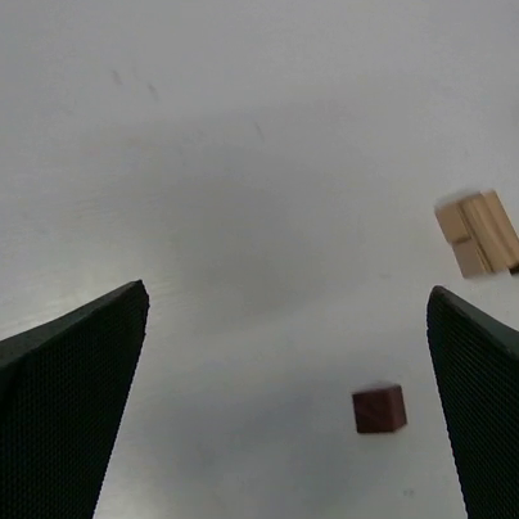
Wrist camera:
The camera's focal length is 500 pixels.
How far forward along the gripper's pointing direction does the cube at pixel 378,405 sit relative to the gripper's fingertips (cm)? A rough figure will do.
6 centimetres
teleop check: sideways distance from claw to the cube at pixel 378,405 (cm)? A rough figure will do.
right by 6 centimetres
